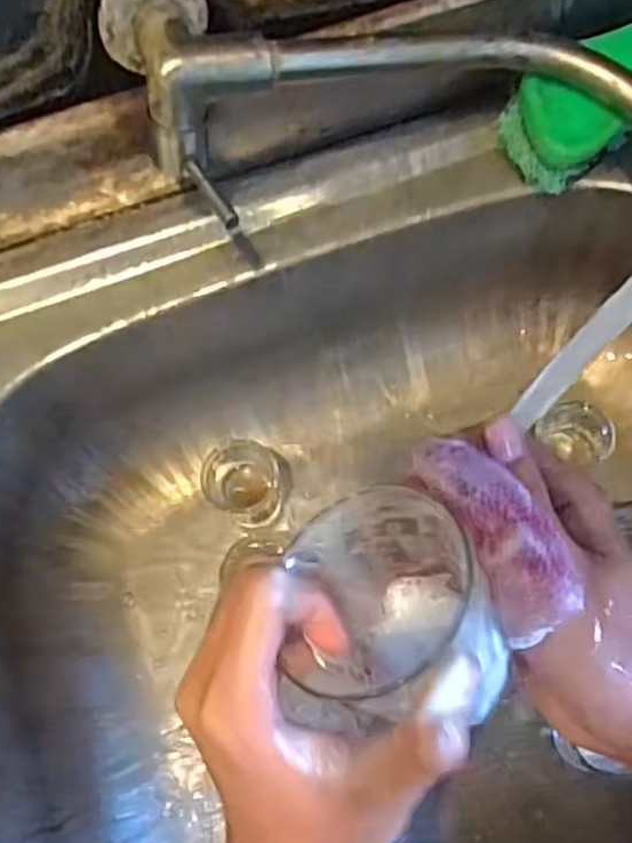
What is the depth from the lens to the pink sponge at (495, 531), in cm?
24.4
